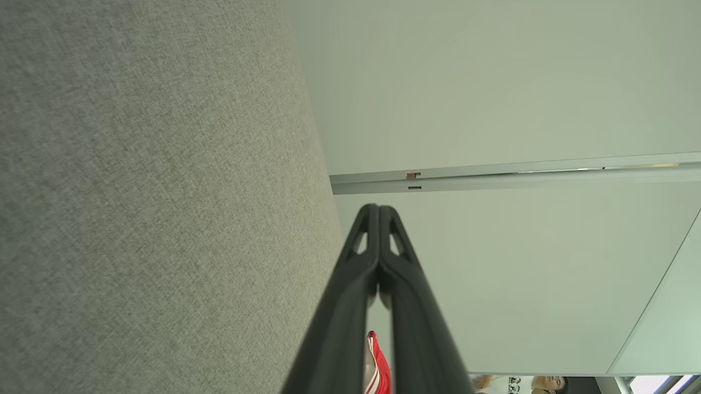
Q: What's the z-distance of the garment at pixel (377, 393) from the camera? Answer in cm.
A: 48.7
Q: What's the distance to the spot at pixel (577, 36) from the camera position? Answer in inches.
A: 22.1
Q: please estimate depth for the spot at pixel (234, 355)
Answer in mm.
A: 207
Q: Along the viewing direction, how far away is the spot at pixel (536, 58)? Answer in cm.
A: 59.3
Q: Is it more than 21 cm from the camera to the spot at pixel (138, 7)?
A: no
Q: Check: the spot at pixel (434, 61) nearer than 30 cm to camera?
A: no
